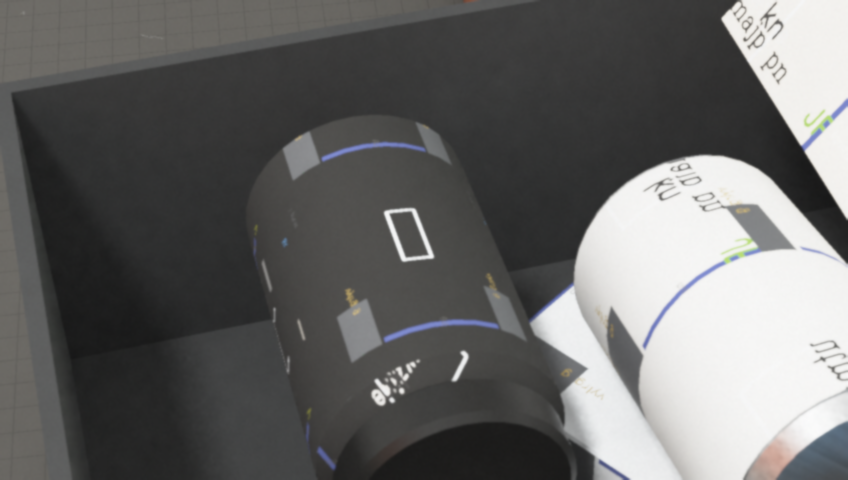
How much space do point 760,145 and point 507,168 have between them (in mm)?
93

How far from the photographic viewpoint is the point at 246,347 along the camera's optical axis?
632 mm

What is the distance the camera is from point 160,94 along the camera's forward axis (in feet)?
1.850

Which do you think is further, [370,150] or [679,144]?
[679,144]

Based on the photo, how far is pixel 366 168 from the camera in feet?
1.688

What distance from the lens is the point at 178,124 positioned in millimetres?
573

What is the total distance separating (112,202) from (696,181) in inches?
7.68

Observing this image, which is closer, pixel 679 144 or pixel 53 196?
pixel 53 196

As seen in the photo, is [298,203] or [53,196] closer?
[298,203]

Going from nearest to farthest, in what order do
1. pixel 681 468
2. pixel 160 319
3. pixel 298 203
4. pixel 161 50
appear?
pixel 681 468
pixel 298 203
pixel 160 319
pixel 161 50

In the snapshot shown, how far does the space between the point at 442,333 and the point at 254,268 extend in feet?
0.557

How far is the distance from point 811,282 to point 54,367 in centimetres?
19.0

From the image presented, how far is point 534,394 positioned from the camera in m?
0.466

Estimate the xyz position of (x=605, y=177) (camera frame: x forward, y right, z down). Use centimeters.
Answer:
(63.7, 6.2, -2.2)

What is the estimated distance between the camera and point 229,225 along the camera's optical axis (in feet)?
1.992

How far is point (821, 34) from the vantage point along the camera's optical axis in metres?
0.527

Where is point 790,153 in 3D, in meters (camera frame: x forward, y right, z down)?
(0.652, 0.129, -0.030)

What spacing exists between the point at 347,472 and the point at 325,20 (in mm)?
346

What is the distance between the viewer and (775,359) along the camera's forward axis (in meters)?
0.427

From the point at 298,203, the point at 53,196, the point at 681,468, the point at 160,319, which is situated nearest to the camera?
the point at 681,468

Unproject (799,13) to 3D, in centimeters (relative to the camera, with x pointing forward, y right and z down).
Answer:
(53.6, 10.9, -6.6)

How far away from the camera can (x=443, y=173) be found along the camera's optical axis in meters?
0.524

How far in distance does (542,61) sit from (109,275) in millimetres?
158
